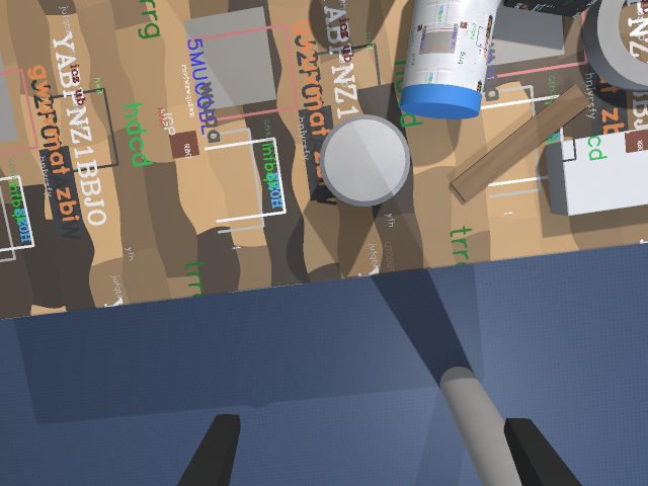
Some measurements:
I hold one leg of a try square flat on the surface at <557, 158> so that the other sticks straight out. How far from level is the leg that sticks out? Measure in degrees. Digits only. 0
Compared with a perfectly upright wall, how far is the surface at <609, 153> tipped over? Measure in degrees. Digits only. 90
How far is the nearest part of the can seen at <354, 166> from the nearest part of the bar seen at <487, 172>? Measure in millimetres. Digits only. 54
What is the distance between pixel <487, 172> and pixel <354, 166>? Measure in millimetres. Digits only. 172
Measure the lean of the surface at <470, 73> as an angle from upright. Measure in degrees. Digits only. 62
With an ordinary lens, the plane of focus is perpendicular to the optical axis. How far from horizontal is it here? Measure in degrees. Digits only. 8
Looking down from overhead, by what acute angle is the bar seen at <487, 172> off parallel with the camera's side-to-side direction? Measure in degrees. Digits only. 40
